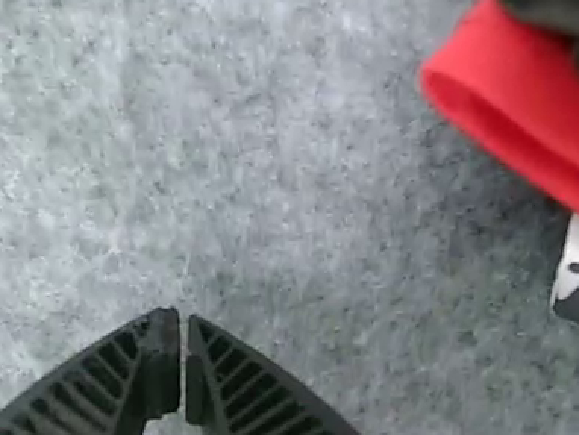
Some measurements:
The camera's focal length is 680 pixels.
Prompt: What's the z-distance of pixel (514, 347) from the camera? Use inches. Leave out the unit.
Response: 5.7

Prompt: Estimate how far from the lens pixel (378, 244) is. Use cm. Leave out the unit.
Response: 14.3

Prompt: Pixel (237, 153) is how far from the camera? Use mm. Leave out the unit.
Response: 142

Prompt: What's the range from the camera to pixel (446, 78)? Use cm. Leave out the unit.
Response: 11.8

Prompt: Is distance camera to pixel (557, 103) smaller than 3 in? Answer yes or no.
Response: No.

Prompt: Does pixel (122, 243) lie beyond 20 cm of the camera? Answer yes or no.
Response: No.

